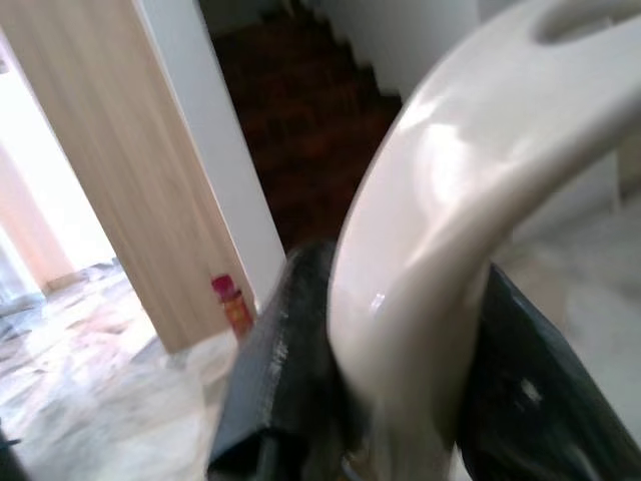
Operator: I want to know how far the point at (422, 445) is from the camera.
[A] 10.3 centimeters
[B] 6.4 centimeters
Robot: [B]
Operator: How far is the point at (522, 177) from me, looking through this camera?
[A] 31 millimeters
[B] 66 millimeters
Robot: [B]
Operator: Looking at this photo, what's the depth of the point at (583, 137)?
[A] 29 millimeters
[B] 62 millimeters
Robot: [B]
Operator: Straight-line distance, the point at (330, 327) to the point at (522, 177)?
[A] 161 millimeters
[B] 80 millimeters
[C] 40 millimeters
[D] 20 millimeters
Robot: [C]
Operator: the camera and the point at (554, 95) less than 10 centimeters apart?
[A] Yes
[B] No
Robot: [A]
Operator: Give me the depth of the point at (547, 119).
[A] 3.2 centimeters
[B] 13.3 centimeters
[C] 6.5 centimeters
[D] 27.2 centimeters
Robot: [C]
